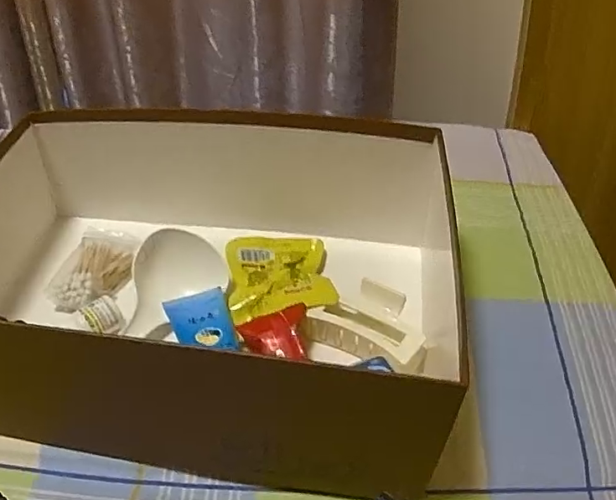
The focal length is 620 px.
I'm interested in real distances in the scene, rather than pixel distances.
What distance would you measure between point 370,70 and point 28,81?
887 millimetres

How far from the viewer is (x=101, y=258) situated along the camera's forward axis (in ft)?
1.635

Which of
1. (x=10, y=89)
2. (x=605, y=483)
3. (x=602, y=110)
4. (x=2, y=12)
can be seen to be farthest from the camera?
(x=10, y=89)

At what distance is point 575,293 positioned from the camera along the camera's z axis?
1.668ft

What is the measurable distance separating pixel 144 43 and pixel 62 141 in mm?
1113

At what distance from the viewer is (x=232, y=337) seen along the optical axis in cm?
42.9

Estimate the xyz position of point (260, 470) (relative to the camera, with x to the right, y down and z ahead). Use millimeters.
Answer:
(-26, 130, 353)

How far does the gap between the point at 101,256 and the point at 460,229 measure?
320mm

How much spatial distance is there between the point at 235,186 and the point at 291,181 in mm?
47

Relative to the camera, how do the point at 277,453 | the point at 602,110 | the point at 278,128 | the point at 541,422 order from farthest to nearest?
the point at 602,110 > the point at 278,128 > the point at 541,422 > the point at 277,453

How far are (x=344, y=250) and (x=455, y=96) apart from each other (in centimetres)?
55.3

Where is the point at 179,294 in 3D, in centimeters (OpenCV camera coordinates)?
(-9.7, 3.3, 46.9)

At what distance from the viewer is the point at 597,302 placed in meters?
0.502

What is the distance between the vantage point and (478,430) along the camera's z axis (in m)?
0.402

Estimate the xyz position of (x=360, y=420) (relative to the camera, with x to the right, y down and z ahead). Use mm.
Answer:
(28, 85, 309)

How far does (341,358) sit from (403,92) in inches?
43.07

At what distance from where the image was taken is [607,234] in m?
0.826

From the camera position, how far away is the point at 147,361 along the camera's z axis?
11.83 inches

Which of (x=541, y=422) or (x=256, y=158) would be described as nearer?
(x=541, y=422)

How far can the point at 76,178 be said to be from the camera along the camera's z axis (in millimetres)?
535

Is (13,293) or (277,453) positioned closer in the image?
(277,453)

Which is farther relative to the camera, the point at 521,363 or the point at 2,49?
the point at 2,49

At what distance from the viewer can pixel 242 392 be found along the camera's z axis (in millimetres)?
306
